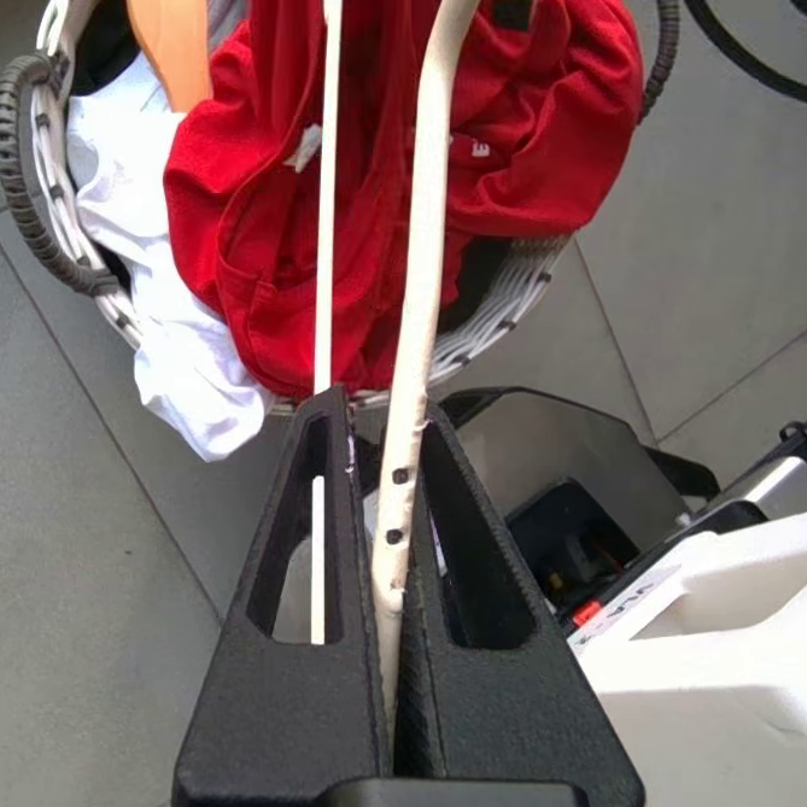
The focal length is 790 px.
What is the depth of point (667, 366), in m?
1.044
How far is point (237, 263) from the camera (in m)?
0.445
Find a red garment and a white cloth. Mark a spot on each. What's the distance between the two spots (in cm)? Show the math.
Red garment: pixel (550, 76), depth ≈ 49.2 cm
White cloth: pixel (202, 390), depth ≈ 46.7 cm
Offset in the image plane ≈ 29.2 cm
Depth offset = 49.2 − 46.7 = 2.5 cm
Distance = √(offset in the image plane² + depth offset²) = √(29.2² + 2.5²) = 29.3 cm
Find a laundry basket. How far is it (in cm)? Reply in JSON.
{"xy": [30, 74], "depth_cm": 40.5}
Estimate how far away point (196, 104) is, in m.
0.451
